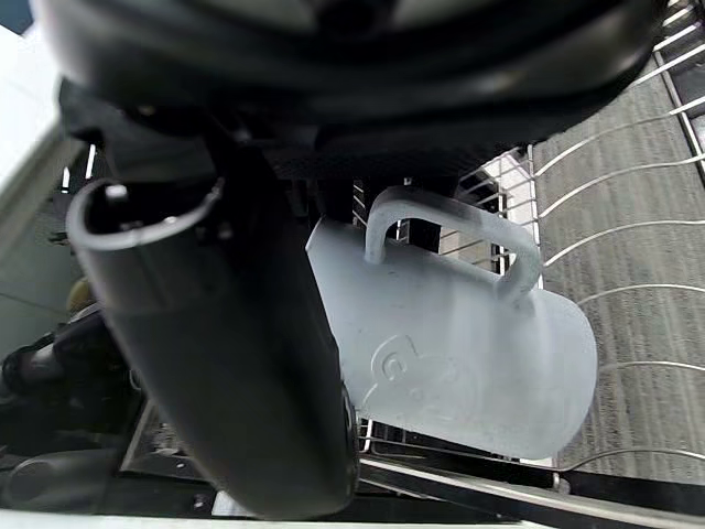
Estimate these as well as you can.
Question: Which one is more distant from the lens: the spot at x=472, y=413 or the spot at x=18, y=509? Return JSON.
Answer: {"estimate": "spot at x=18, y=509"}

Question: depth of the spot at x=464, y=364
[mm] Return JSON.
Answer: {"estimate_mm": 107}

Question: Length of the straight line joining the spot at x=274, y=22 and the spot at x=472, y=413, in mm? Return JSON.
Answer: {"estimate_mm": 114}

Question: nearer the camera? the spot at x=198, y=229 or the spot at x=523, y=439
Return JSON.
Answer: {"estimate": "spot at x=198, y=229"}

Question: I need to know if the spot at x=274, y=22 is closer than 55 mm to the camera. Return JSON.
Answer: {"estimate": true}

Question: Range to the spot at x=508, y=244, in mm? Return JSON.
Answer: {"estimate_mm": 105}

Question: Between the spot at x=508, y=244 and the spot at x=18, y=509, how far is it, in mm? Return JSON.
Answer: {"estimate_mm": 280}

